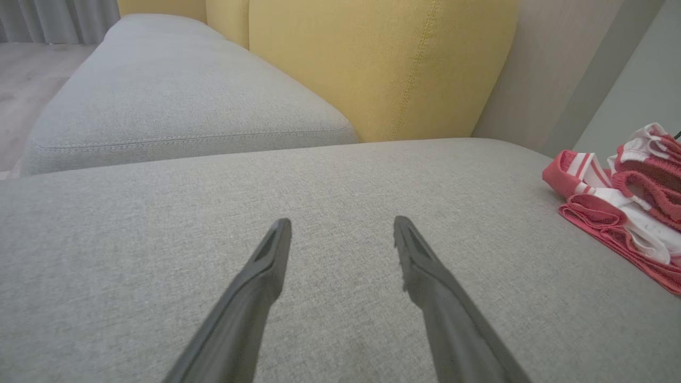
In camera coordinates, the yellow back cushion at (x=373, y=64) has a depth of 21.9 in.
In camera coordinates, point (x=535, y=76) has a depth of 22.7 in.
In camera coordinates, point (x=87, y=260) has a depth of 5.6 in.
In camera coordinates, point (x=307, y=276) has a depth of 6.2 in.
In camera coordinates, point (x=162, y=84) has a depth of 18.6 in.
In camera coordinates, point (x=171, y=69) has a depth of 21.6 in.
